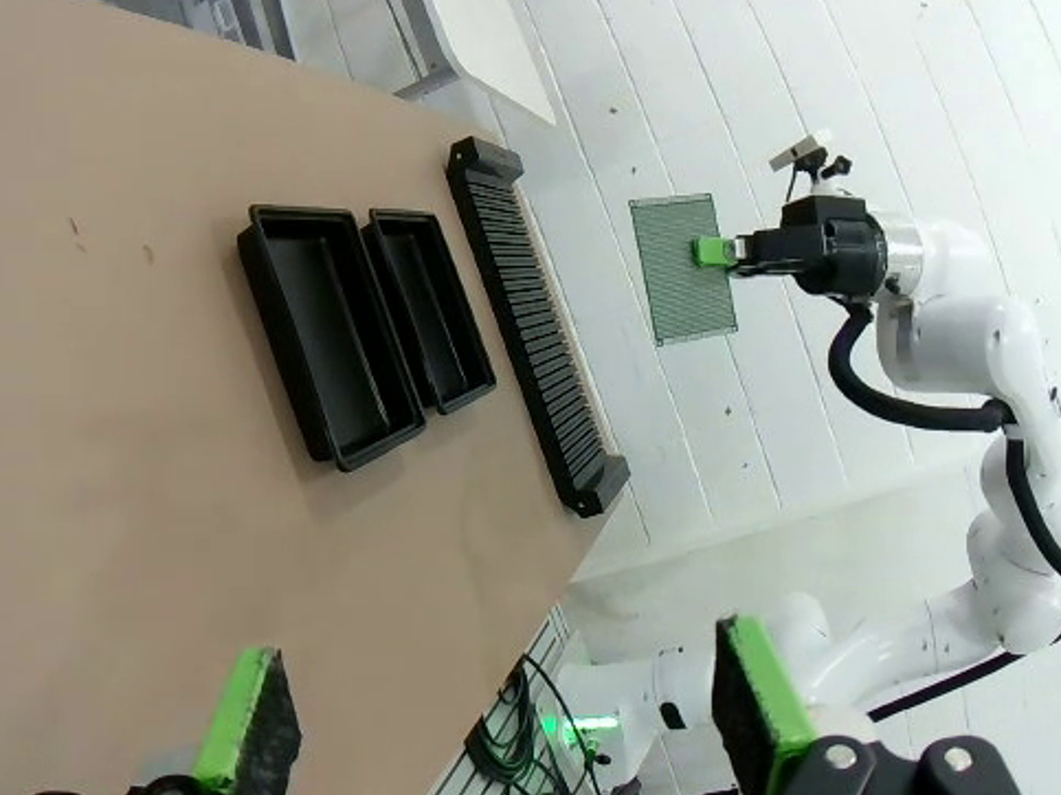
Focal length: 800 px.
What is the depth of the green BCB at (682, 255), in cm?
64.8
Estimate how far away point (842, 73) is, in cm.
180.9
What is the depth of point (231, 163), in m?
0.53
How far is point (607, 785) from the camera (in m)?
1.07
